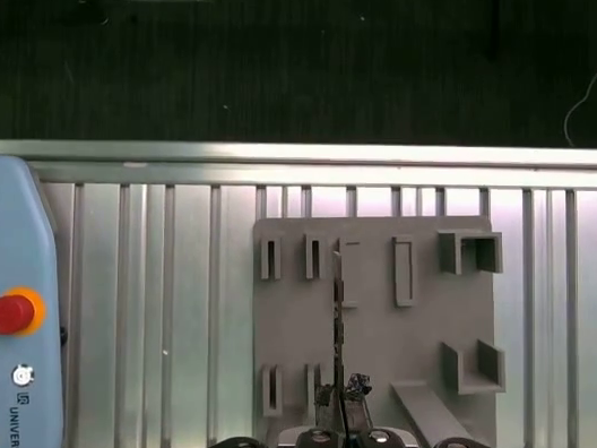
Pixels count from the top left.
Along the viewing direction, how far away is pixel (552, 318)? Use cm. Its depth is about 39.0 centimetres.
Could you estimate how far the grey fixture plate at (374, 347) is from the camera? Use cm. That's 38.3 centimetres.
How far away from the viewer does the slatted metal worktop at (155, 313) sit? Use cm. Approximately 38.9 centimetres.
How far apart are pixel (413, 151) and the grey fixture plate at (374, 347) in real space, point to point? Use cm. It comes to 17.4 centimetres.
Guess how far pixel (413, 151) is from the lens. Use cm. The camera is 39.2 centimetres from pixel (413, 151).
